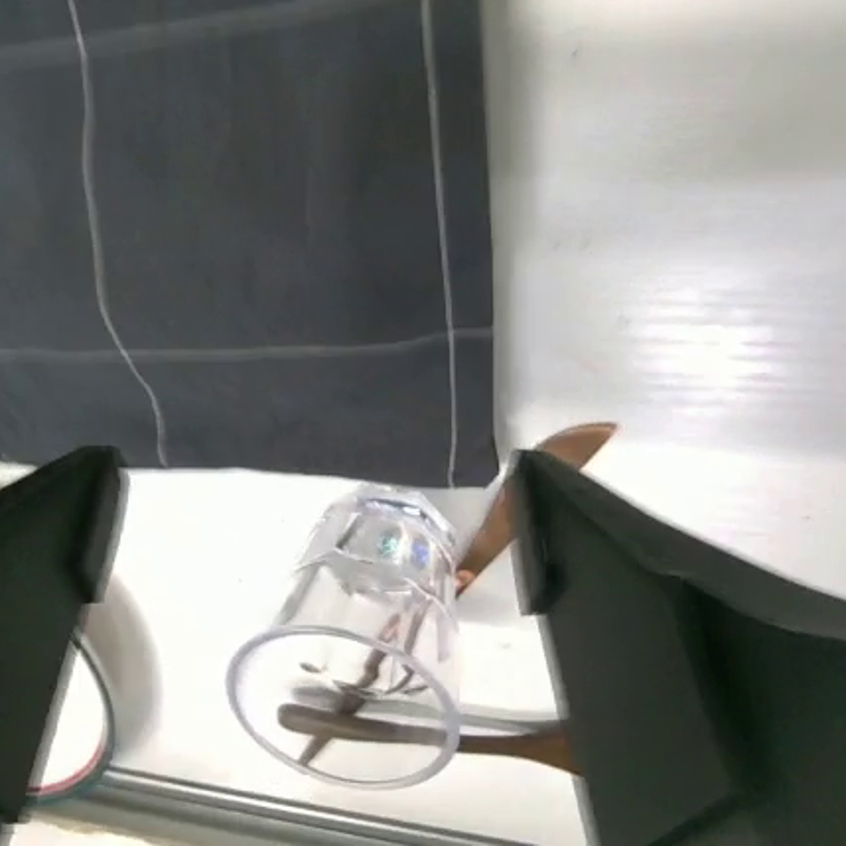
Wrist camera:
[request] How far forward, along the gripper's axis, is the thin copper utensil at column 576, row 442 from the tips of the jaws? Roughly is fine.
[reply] 5 centimetres in the pointing direction.
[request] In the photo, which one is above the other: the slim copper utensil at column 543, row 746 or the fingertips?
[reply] The fingertips appear above the slim copper utensil at column 543, row 746 in the photo.
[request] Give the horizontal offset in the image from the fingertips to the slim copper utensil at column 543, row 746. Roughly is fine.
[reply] 8 centimetres right, approximately.
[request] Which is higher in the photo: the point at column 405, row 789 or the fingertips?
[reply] The fingertips are higher in the photo.
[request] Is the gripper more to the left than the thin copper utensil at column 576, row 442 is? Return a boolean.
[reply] true
